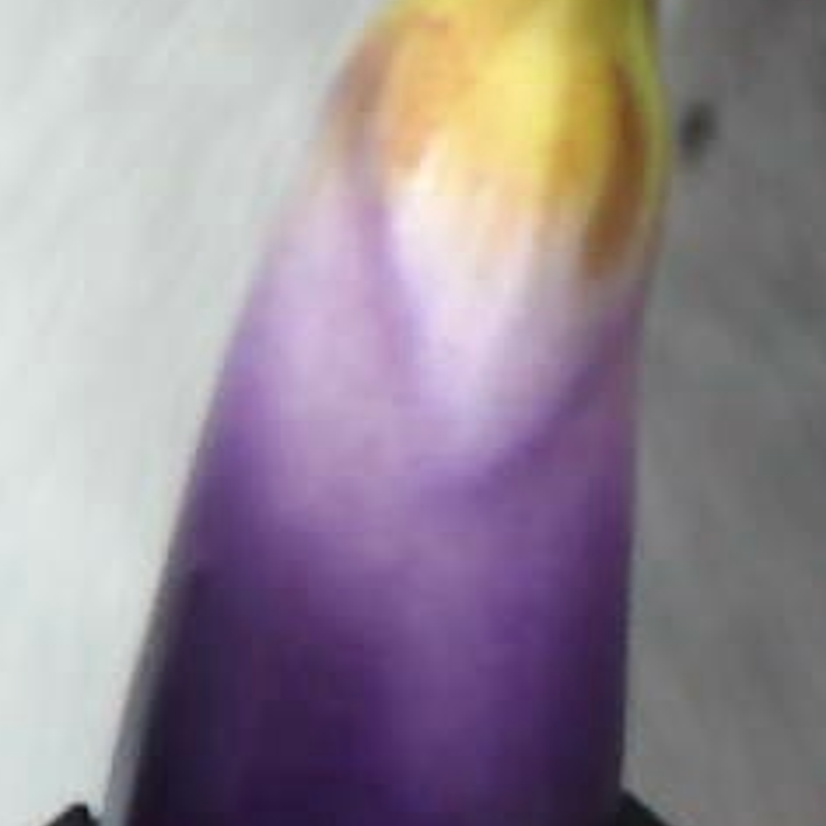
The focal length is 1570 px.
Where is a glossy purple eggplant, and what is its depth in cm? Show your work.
Pixel: (365, 782)
Edges: (179, 528), (626, 553)
Apparent size = sqrt((626 - 179)^2 + (553 - 528)^2) = 448 px
Actual size: about 2.7 cm
Distance from the camera = focal length * actual size / apparent size = 1570 * 2.7 / 448 = 9.5 cm
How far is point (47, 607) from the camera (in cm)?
18.6
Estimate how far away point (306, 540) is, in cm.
9.0
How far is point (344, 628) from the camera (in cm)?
8.8
